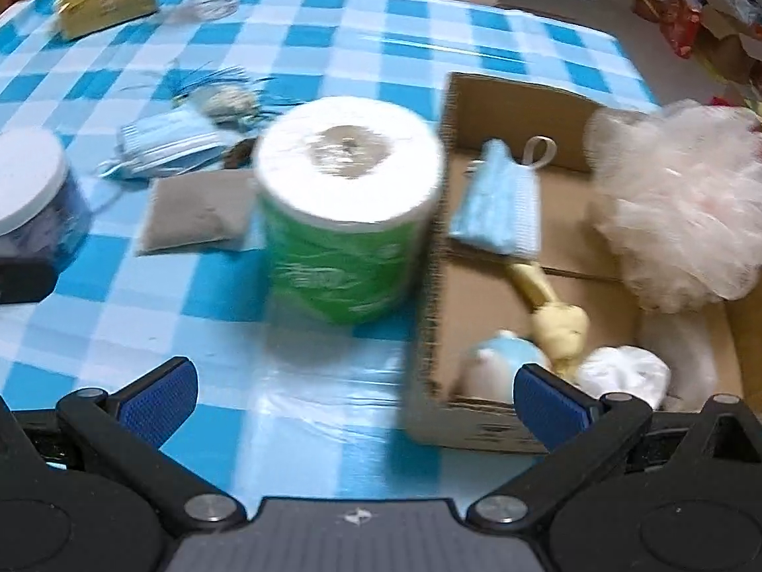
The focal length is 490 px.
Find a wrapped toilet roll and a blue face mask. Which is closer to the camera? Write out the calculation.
Wrapped toilet roll: pixel (348, 208), depth ≈ 23.4 cm
Blue face mask: pixel (501, 211), depth ≈ 31.1 cm
Depths: 23.4 < 31.1
Answer: wrapped toilet roll
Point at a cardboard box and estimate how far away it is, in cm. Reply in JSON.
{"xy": [507, 105], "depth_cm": 36.2}
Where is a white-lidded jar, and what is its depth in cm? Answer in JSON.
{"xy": [18, 198], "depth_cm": 26.3}
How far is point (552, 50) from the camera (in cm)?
56.4
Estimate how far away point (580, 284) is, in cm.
32.0
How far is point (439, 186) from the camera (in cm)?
25.3
